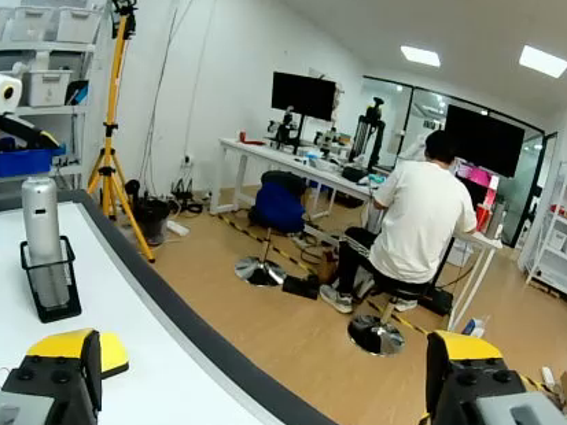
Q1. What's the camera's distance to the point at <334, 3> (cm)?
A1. I'd estimate 290.7cm.

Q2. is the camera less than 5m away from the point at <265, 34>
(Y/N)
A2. Y

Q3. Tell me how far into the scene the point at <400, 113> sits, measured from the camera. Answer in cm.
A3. That's 524.4cm.

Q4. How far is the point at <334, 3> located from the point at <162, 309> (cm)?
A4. ~383.1cm

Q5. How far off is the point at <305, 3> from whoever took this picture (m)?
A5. Somewhere near 3.094m.

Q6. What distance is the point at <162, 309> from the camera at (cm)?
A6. Roughly 40.3cm.

